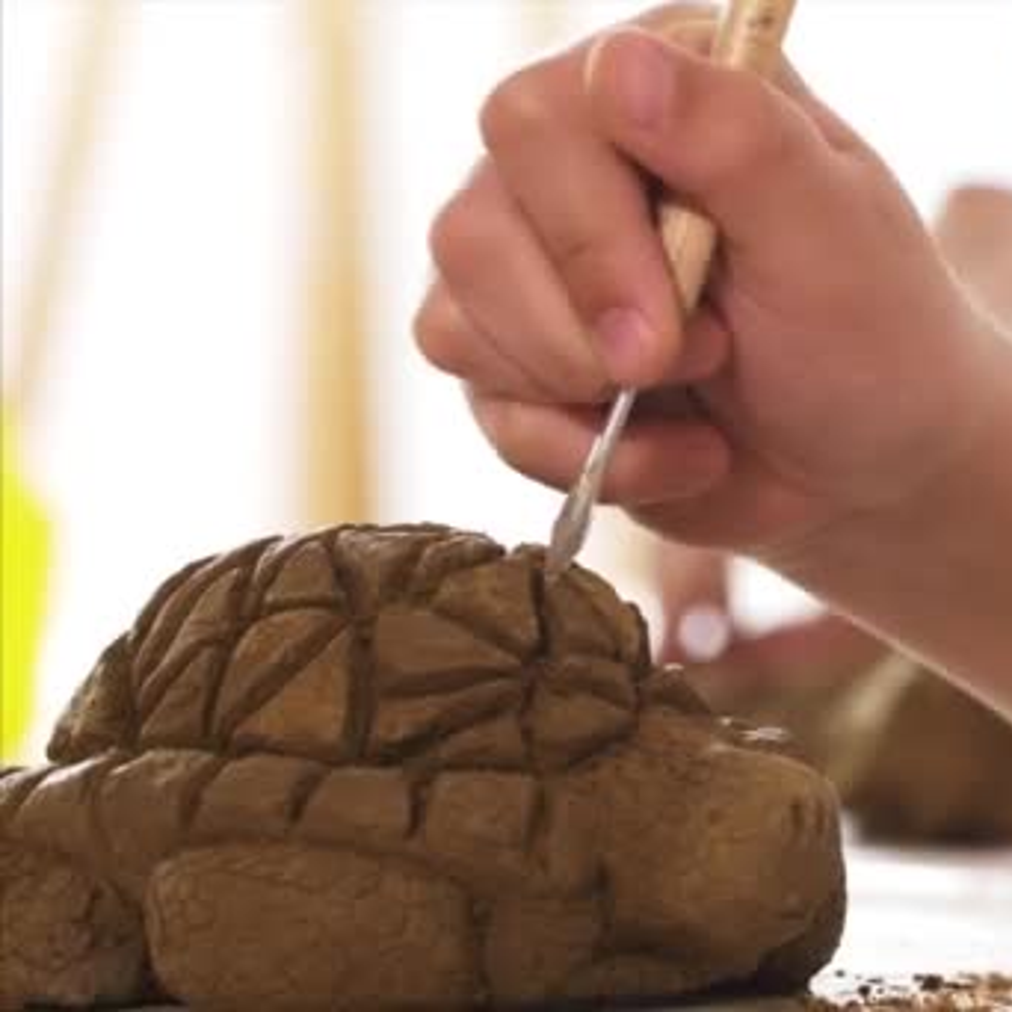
<question>Distance of the lump of clay seen at column 906, row 753 from the lens? Give it in metres. Format: JSON</question>
<answer>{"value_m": 1.053}</answer>
